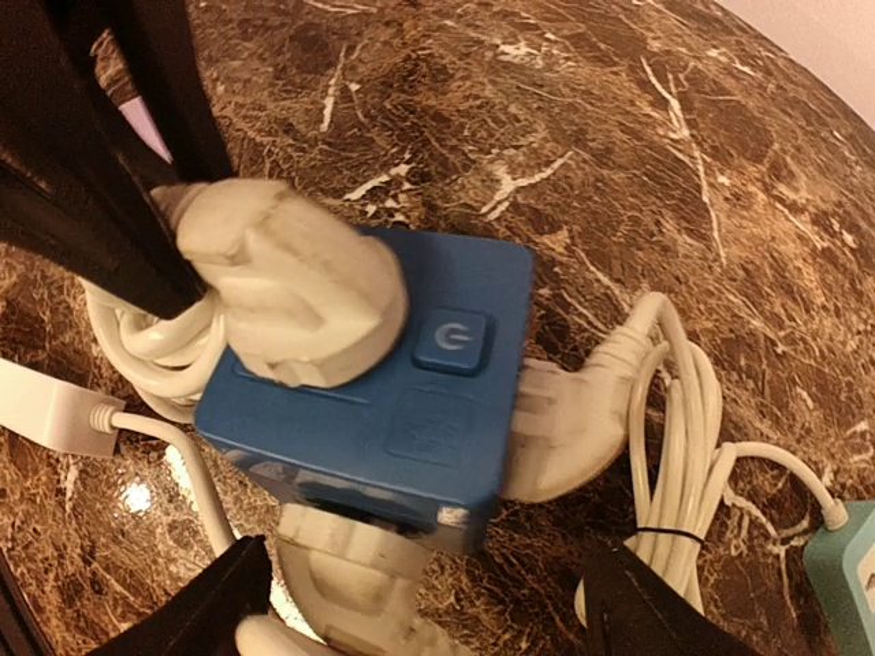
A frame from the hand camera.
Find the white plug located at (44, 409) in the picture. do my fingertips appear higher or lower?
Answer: Lower
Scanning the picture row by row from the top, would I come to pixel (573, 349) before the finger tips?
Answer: Yes
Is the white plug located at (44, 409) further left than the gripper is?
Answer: Yes
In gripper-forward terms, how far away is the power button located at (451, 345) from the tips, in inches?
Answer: Approximately 0.6 inches
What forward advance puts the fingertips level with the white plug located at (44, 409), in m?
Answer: Approximately 0.065 meters
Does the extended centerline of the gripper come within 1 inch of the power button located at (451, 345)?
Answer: No
